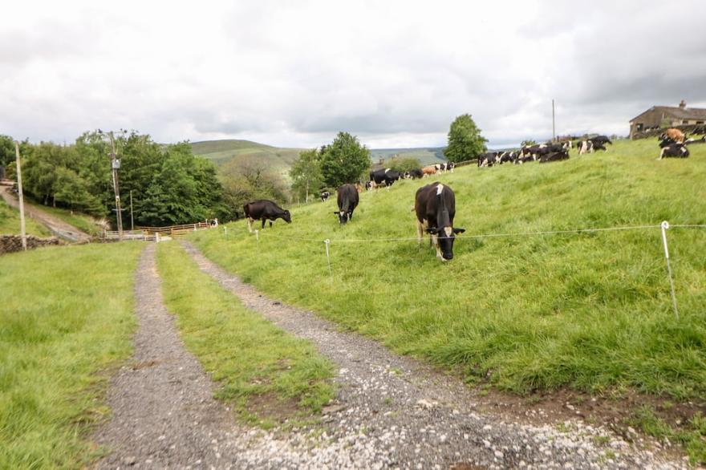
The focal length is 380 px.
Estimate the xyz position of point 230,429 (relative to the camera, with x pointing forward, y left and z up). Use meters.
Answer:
(3.78, 1.22, -1.93)

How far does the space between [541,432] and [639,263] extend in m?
4.23

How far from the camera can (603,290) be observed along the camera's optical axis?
5.72 m

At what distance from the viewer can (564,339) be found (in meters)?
4.52

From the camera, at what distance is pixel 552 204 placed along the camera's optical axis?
37.6 feet

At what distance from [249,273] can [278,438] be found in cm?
946

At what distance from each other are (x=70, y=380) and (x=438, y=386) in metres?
4.80

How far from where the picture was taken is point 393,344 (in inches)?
232

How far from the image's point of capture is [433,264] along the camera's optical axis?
9.18 metres

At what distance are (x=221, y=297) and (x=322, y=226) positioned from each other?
8.94m

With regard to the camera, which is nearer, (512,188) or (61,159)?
(512,188)

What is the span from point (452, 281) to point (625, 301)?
120 inches

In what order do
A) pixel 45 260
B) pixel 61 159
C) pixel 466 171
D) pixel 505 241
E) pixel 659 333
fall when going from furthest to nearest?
1. pixel 61 159
2. pixel 466 171
3. pixel 45 260
4. pixel 505 241
5. pixel 659 333

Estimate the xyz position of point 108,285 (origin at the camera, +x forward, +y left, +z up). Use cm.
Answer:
(1227, 788, -164)

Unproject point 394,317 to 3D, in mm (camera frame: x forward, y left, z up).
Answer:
(6785, -738, -1468)

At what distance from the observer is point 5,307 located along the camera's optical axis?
8.66m

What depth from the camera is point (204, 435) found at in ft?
12.1

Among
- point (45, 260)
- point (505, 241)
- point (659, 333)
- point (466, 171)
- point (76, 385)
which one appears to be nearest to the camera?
point (659, 333)

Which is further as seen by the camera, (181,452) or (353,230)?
(353,230)

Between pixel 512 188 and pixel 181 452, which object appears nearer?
pixel 181 452

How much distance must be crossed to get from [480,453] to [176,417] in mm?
3113

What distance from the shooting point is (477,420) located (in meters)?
3.64

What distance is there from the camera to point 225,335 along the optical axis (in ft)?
22.4
